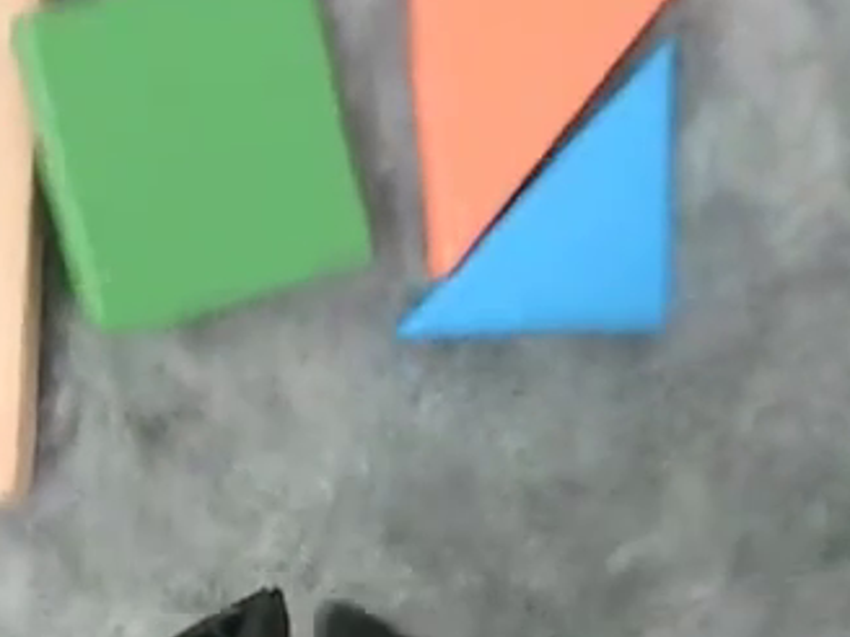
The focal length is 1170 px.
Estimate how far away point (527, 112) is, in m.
0.144
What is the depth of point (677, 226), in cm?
15.6
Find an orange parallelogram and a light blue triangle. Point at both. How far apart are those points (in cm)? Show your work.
Orange parallelogram: at (548, 37), depth ≈ 14.2 cm
Light blue triangle: at (576, 216), depth ≈ 14.7 cm
Offset across the image ≈ 2.1 cm
Depth offset = 14.7 − 14.2 = 0.5 cm
Straight-line distance = √(offset across the image² + depth offset²) = √(2.1² + 0.5²) = 2.2 cm
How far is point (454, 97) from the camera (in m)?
0.142
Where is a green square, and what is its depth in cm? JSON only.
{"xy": [193, 146], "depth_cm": 13.6}
